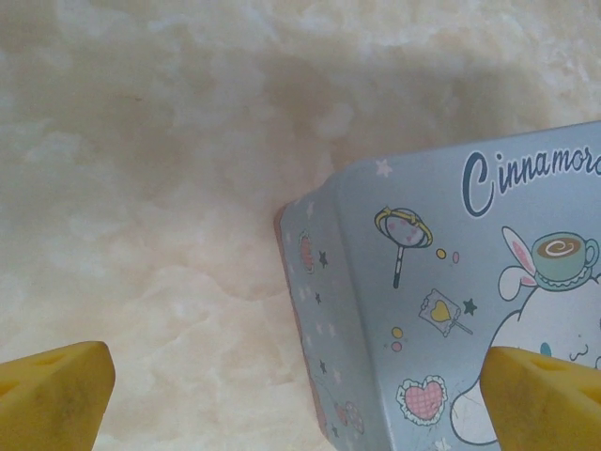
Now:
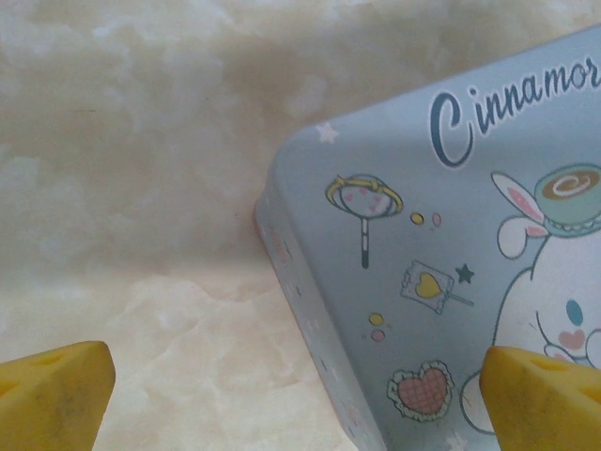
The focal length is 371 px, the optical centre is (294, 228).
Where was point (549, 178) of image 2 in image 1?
[544, 240]
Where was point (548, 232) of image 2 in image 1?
[537, 284]
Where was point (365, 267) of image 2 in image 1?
[395, 287]
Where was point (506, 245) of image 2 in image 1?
[504, 289]
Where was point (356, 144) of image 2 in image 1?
[402, 184]
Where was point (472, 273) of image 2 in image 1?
[475, 307]
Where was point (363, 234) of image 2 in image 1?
[398, 259]
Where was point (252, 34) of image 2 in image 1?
[294, 54]
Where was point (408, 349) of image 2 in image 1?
[419, 364]
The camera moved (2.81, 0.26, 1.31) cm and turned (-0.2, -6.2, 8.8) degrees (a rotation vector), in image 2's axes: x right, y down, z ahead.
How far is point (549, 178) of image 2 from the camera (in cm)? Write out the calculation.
In image 1: (544, 240)
Lens distortion: small
With the camera's turn undone = (544, 240) rotated by (0.2, 6.2, -8.8) degrees = (606, 195)
Disparity in x = 606 - 549 = 57 px
Pixels from centre = 606 - 294 = 312 px
Depth = (focal length * move right - pixels from centre * move ahead) / disparity = (371 * 2.81 - 312 * 1.31) / 57 = (1042.51 - 408.72) / 57 = 633.79 / 57 = 11.1 cm
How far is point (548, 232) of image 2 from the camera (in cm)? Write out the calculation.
In image 1: (537, 284)
Lens distortion: small
With the camera's turn undone = (537, 284) rotated by (0.2, 6.2, -8.8) degrees = (605, 243)
Disparity in x = 605 - 548 = 57 px
Pixels from centre = 605 - 294 = 311 px
Depth = (focal length * move right - pixels from centre * move ahead) / disparity = (371 * 2.81 - 311 * 1.31) / 57 = (1042.51 - 407.41) / 57 = 635.1 / 57 = 11.1 cm
